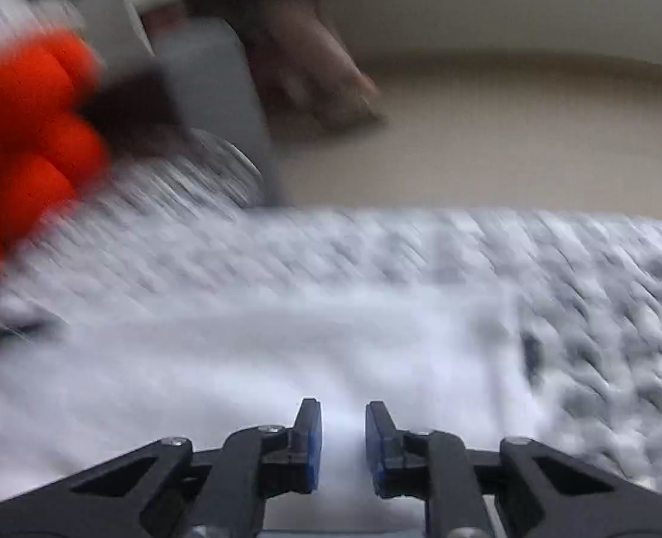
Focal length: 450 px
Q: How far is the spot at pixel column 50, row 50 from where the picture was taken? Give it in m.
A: 0.452 m
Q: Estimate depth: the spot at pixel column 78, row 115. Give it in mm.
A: 544 mm
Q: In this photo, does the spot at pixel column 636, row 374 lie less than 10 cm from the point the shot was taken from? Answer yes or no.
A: No
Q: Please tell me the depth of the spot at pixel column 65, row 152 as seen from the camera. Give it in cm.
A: 48.4 cm
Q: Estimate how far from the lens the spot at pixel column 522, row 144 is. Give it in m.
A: 1.186 m
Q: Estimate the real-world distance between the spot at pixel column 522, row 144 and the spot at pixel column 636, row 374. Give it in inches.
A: 45.8 in
